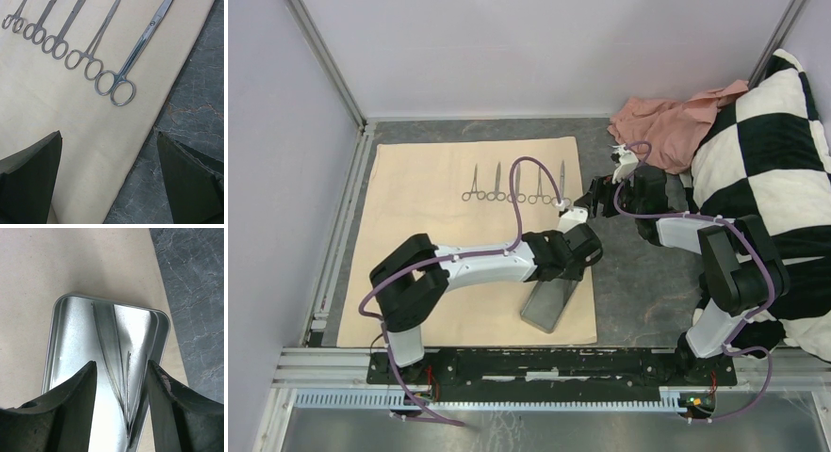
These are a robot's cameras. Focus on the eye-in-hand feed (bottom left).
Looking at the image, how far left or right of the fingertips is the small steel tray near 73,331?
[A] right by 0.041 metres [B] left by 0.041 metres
B
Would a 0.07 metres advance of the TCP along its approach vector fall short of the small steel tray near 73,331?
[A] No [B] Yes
A
